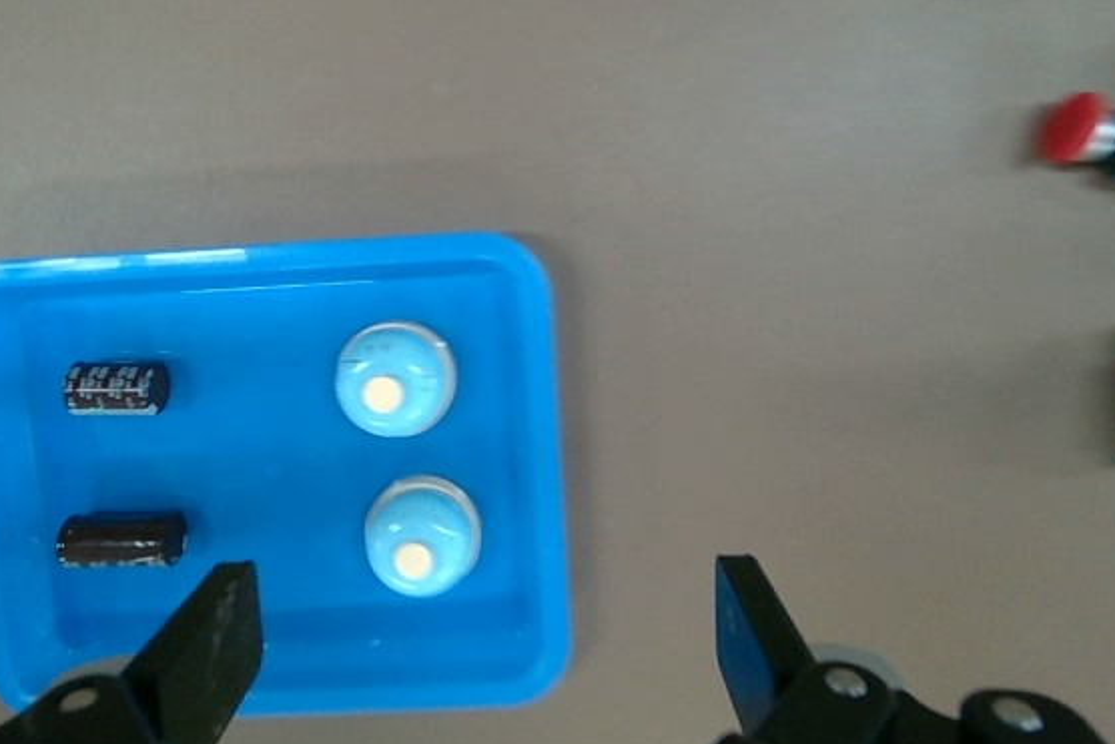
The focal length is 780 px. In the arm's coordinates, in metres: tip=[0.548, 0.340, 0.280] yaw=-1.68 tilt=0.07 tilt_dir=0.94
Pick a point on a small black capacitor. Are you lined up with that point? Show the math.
Small black capacitor: at (99, 388)
Where the gripper would land: (540, 364)
Error right in the picture ≈ -0.238 m
Error up in the picture ≈ -0.013 m
Picture right, in the arm's axes = (cos(yaw), sin(yaw)) = (cos(-1.68), sin(-1.68)) = (-0.109, -0.994)
Picture up, in the arm's axes = (-sin(yaw), cos(yaw)) = (0.994, -0.109)
Move = error right · picture right + error up · picture up = -0.238 · (-0.109, -0.994) + (-0.013) · (0.994, -0.109) = (0.013, 0.238) m
New position = tip + move = (0.548, 0.340) + (0.013, 0.238) = (0.561, 0.578) m
Distance to move = √(0.013² + 0.238²) = 0.238 m
Lined up (within 0.02 m)? 0.238 ≥ 0.02, so no
